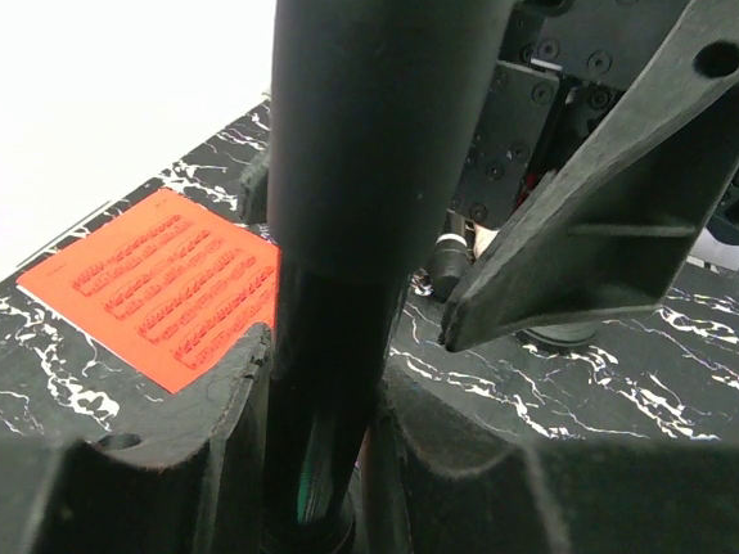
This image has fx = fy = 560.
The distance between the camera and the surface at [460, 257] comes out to 61 cm.
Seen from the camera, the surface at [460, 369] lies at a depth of 55 cm.
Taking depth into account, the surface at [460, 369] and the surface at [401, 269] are 49 cm apart.
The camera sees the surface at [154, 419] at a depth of 8 cm.
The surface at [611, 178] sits 12 cm from the camera.
